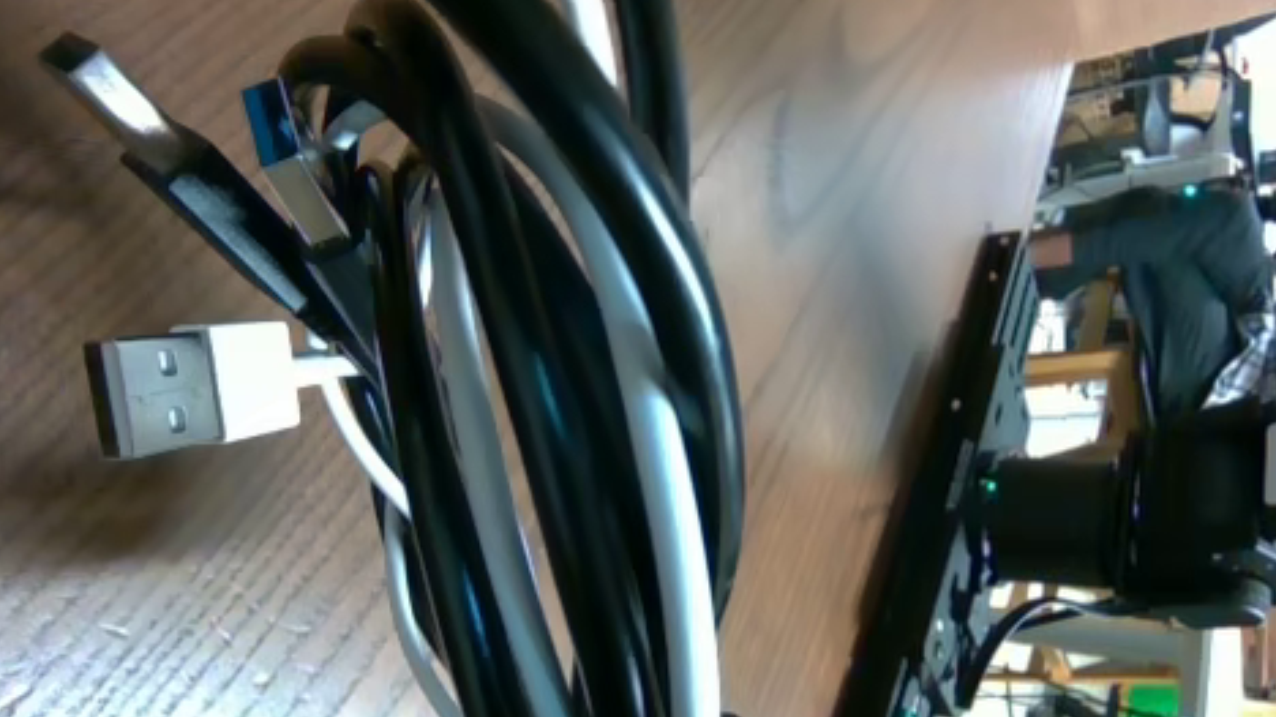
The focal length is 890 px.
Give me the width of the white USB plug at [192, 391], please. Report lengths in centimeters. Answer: 1.7 cm.
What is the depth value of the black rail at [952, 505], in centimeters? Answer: 42.8 cm.
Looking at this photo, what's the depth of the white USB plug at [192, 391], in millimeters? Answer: 122 mm.
